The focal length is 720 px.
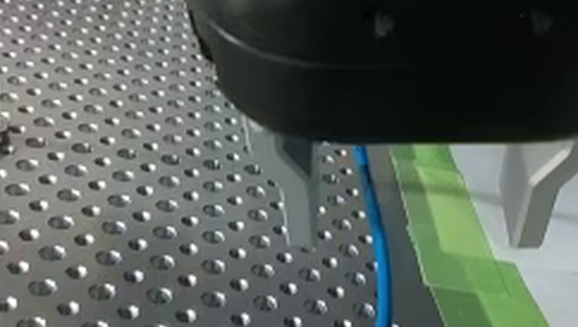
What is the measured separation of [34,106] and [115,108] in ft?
0.13

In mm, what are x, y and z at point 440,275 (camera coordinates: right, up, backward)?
(68, -50, -319)

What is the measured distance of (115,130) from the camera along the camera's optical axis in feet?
1.22

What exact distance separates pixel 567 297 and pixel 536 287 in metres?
0.01

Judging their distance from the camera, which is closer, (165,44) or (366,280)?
(366,280)

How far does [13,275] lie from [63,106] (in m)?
0.13

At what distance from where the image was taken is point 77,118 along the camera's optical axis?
37.6 cm

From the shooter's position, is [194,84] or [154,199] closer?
[154,199]

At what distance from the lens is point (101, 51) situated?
17.66 inches

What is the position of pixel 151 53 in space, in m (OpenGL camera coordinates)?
(-0.084, 0.067, -0.462)

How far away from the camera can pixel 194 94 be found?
16.76 inches

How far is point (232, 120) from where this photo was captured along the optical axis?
40.9 cm

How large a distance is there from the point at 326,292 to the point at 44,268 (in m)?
0.11

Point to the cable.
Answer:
(383, 292)

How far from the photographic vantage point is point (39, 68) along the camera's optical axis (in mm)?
414

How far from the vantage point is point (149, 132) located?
0.38 m

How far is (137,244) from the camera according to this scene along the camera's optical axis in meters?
0.30

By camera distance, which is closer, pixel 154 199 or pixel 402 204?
pixel 154 199
